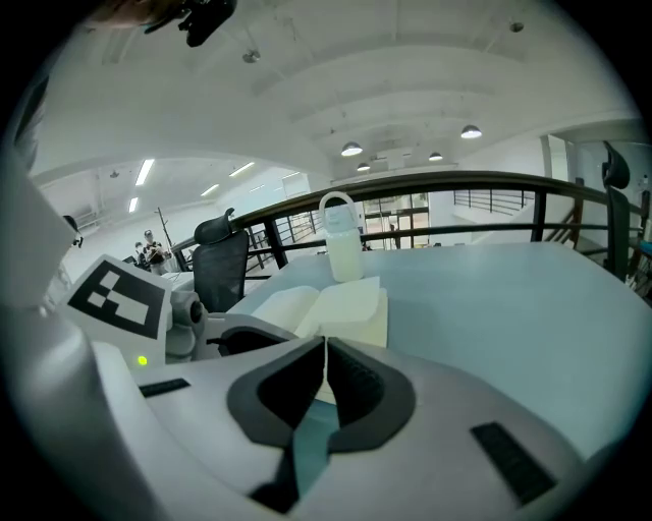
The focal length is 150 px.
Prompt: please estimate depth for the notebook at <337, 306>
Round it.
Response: 29 cm

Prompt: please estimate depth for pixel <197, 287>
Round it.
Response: 80 cm

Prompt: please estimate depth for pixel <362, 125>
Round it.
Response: 349 cm

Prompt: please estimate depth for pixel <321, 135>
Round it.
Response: 381 cm

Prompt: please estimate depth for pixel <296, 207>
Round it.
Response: 68 cm

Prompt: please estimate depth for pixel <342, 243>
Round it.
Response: 35 cm

